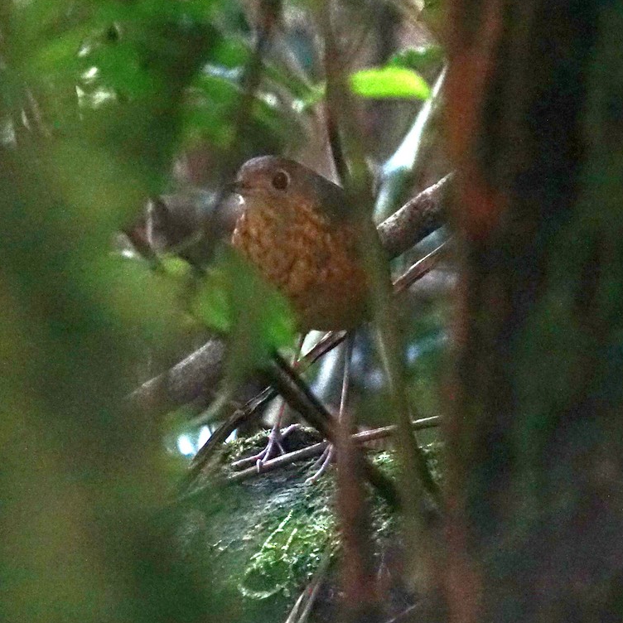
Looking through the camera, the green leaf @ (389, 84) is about 3.9ft away.
